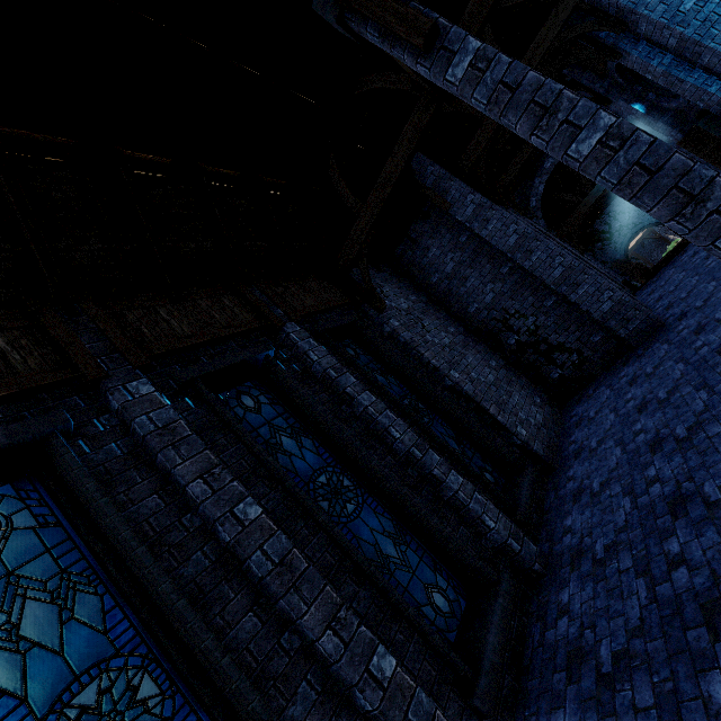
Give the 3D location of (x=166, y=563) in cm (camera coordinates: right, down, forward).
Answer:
(-182, 190, 337)

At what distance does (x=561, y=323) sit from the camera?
33.6 feet

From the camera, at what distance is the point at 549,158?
639 inches

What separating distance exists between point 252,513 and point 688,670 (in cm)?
397

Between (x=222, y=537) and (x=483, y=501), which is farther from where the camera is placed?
(x=483, y=501)

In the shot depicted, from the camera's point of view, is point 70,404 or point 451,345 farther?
point 451,345

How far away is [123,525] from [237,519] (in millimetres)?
1001

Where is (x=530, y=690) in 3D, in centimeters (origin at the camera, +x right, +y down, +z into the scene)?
(188, 366, 400)

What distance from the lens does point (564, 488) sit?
683cm

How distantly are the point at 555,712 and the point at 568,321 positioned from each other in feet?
29.2

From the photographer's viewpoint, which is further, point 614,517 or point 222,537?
point 614,517

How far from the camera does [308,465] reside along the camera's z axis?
525cm

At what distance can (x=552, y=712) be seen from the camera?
3572 millimetres

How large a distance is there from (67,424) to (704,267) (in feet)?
45.6

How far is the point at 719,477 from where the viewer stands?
4043 mm

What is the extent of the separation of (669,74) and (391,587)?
43.2 ft

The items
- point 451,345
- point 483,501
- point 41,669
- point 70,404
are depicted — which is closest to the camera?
point 41,669

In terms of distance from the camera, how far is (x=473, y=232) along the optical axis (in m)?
10.7

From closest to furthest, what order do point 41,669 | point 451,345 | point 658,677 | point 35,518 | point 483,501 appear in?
point 41,669, point 658,677, point 35,518, point 483,501, point 451,345

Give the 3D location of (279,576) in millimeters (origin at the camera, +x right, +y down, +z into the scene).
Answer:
(-786, 2104, 3516)

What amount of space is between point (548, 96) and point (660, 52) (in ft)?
29.7

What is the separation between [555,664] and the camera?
13.0ft

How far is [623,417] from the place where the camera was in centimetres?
703
